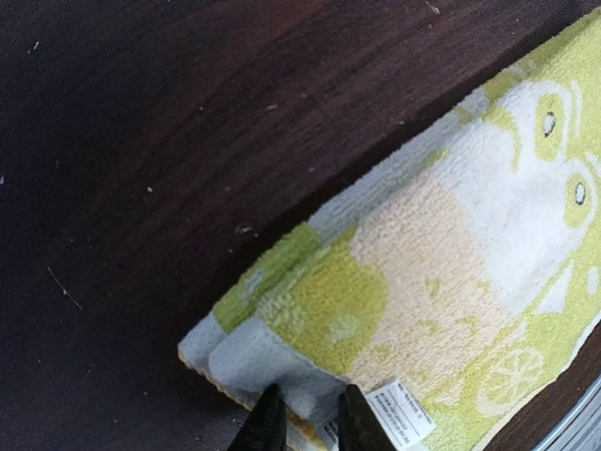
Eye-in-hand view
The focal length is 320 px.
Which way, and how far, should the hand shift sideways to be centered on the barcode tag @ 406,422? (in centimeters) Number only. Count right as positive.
3.3
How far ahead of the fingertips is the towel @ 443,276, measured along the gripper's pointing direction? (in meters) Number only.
0.011
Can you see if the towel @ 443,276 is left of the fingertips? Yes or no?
no
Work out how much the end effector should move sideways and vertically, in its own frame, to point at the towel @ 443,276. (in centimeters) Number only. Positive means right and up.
[3.8, 4.0]
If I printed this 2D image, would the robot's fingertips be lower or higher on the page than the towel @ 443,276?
lower
